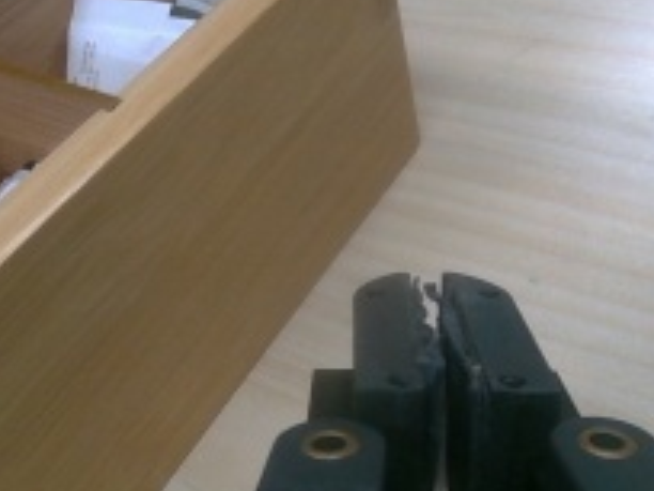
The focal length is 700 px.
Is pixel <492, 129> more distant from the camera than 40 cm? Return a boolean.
false
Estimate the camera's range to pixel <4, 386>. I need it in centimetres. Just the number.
11.7
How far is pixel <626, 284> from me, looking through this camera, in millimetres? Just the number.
168
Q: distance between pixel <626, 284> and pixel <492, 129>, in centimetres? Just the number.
6.8
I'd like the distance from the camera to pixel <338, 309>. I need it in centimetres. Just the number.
18.3
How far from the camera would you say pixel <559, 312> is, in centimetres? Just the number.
16.7
